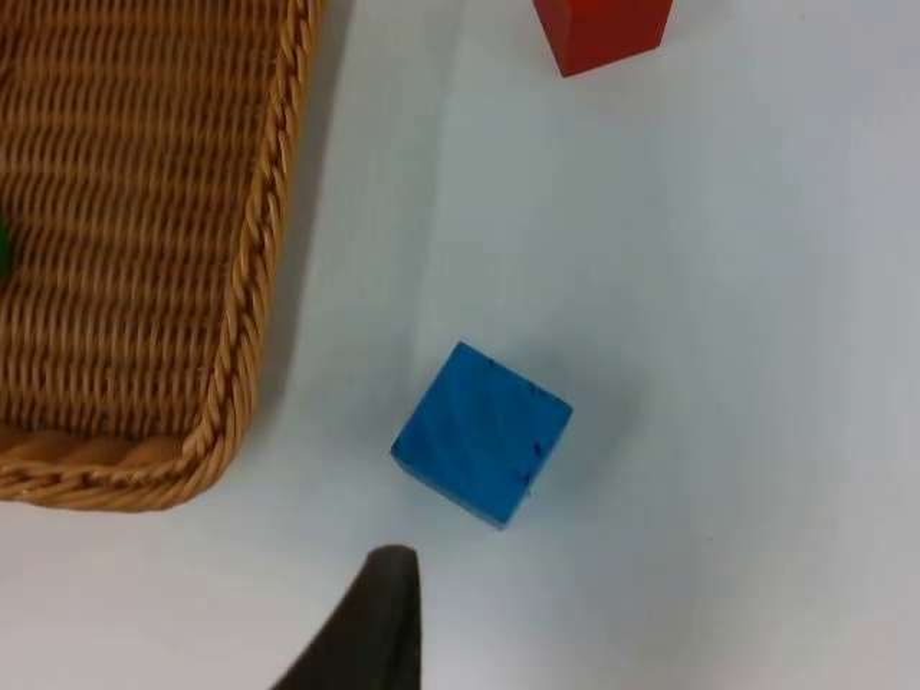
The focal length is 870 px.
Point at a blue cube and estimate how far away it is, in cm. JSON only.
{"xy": [482, 431], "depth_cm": 31.6}
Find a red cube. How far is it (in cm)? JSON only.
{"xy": [604, 29], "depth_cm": 37.8}
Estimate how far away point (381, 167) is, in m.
0.397
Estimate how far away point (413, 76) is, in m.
0.408
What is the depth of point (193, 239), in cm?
37.8
